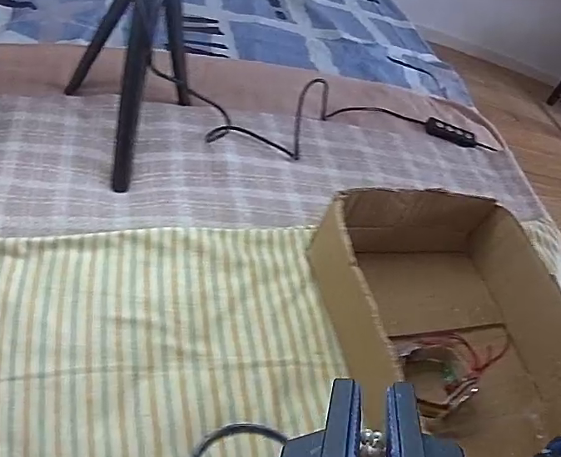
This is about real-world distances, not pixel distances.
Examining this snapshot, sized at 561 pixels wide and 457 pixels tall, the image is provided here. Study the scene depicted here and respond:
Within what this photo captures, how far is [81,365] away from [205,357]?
76 millimetres

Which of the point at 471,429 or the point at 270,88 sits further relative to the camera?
the point at 270,88

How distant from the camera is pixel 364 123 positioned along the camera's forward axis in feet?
1.82

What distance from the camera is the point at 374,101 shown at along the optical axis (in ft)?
1.96

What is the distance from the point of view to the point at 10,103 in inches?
15.98

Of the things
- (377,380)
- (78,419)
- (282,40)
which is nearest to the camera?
(78,419)

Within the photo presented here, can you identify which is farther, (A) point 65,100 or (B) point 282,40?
(B) point 282,40

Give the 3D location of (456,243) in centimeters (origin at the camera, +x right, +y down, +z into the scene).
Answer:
(15.3, 1.2, 42.9)

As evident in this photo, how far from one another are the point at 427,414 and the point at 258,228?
181 mm

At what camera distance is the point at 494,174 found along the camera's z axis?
22.38 inches

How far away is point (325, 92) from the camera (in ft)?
1.87

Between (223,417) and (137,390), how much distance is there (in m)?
0.05

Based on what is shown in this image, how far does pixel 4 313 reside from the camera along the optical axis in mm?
279

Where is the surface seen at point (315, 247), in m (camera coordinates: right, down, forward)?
(0.025, 0.013, 0.366)

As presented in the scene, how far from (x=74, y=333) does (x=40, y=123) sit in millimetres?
206

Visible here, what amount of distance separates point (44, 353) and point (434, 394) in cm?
25.4

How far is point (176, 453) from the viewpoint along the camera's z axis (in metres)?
0.26

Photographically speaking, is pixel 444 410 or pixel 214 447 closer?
pixel 214 447

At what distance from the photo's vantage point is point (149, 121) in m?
0.45

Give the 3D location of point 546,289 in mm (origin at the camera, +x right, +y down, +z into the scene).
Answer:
(208, 47, 363)

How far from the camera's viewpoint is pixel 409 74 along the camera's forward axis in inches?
28.91

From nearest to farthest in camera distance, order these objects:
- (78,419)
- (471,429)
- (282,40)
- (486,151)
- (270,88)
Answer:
(78,419) → (471,429) → (270,88) → (486,151) → (282,40)

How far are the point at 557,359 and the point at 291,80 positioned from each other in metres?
0.40
